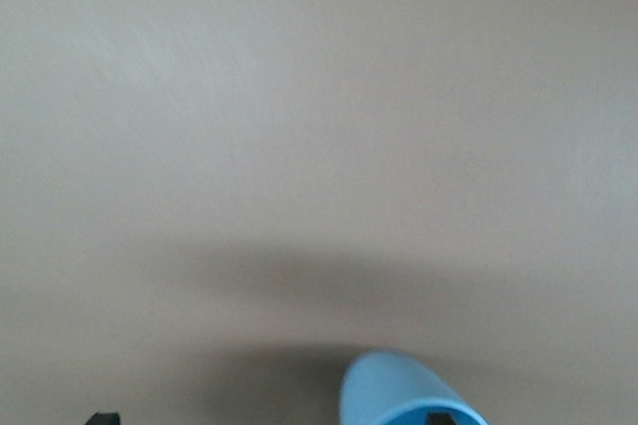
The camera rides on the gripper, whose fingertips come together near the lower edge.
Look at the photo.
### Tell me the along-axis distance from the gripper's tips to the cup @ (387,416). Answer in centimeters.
7.8cm

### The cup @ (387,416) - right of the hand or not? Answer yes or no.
Yes

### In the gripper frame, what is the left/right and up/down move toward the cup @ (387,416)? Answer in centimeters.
4.9cm right; 3.4cm down

